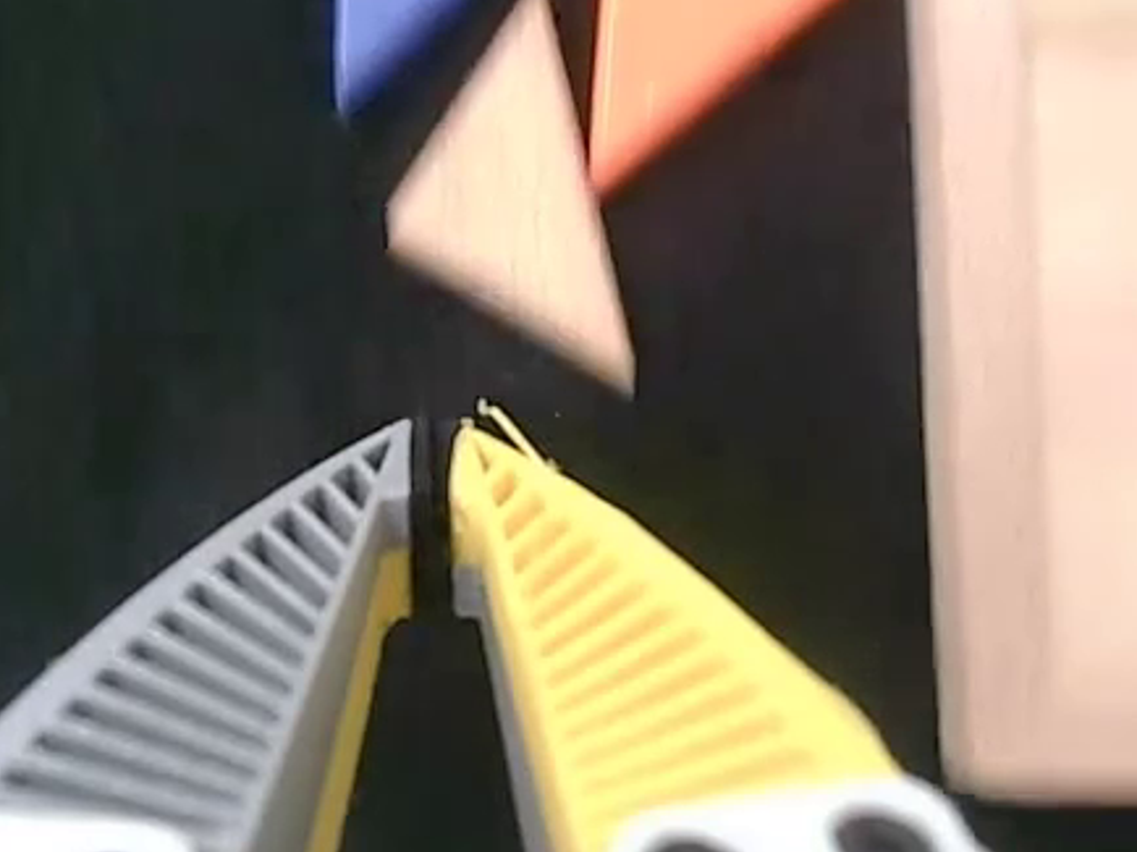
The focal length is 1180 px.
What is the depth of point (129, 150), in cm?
15.4
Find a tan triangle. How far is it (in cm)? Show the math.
Location: (509, 200)
Endpoints: (389, 231), (585, 183)
Apparent size = sqrt((585 - 389)**2 + (231 - 183)**2) = 202 px
Actual size ~ 2.6 cm
Depth = focal length * actual size / apparent size = 1180 * 2.6 / 202 = 15.2 cm
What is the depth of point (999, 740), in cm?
13.8
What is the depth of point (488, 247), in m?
0.151
